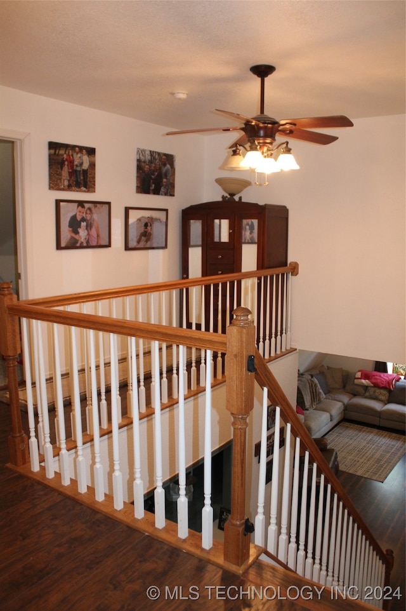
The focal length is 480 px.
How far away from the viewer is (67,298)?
3061mm

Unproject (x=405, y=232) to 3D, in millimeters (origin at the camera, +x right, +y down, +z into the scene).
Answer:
(2079, -745, 4973)

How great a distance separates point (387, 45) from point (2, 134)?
9.68 ft

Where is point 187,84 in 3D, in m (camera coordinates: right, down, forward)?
(-0.12, -1.75, 3.85)

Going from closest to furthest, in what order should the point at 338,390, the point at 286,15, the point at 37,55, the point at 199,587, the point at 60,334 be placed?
the point at 199,587 → the point at 286,15 → the point at 37,55 → the point at 60,334 → the point at 338,390

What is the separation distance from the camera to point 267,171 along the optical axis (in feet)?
10.8

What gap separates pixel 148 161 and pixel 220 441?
3103mm

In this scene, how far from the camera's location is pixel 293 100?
4.30 metres

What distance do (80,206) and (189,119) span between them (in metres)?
1.53

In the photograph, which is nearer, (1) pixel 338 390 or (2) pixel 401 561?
(2) pixel 401 561

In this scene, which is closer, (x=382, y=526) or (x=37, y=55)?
(x=37, y=55)

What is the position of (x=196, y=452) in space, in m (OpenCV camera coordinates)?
(-0.05, 1.25, 4.12)

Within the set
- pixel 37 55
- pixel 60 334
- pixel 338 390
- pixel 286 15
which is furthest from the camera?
pixel 338 390

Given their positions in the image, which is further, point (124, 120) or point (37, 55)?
point (124, 120)

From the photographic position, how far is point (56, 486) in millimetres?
2590

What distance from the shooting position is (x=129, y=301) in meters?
5.11

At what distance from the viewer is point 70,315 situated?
238 cm

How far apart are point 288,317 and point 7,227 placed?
3652 millimetres

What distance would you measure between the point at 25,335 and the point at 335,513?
2.07 meters

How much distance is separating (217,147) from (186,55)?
9.86ft

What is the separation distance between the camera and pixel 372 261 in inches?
205

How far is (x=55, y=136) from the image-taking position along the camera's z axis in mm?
4402

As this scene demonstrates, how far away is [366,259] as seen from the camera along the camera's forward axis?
17.2ft
